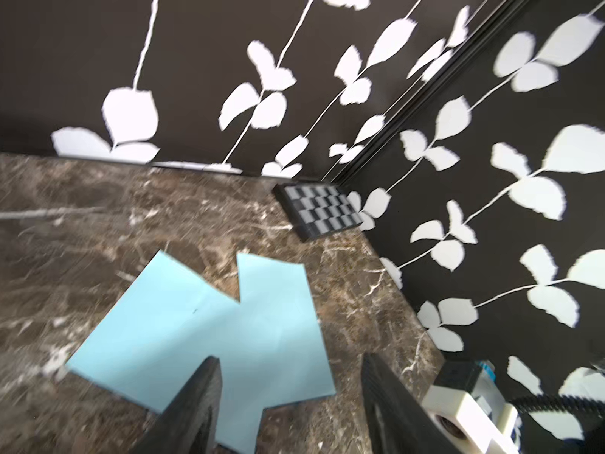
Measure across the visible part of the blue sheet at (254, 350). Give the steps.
Physical size ≈ 32.4 cm
Edge pixels: (127, 290), (335, 389)
Size in the image = √((335 - 127)² + (389 - 290)²) = 230 px
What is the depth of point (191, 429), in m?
0.07
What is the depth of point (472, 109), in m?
0.66
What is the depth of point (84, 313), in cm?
26.4
